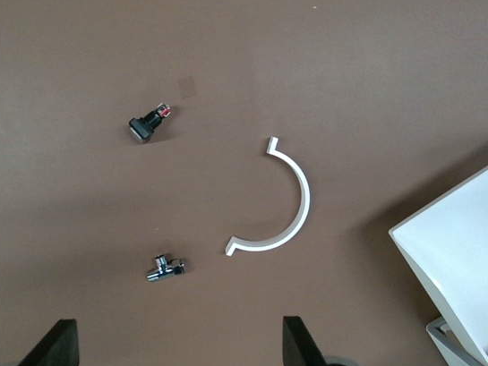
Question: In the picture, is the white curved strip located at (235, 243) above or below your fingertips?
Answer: above

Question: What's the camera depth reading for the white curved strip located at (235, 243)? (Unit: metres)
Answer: 0.538

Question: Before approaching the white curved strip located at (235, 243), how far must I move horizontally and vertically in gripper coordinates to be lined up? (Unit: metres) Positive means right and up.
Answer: [+0.059, -0.047]

